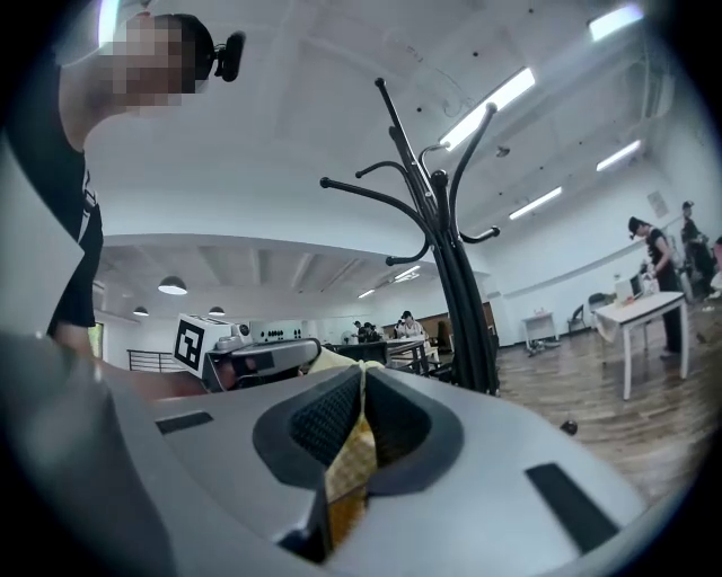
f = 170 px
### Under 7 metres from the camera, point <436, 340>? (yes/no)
yes

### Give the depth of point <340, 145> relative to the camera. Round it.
2.0 metres

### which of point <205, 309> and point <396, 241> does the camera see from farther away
point <205, 309>

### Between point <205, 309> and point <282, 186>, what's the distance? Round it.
5.6 metres

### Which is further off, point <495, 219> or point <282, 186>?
point <495, 219>

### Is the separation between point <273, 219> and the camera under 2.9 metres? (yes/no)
yes

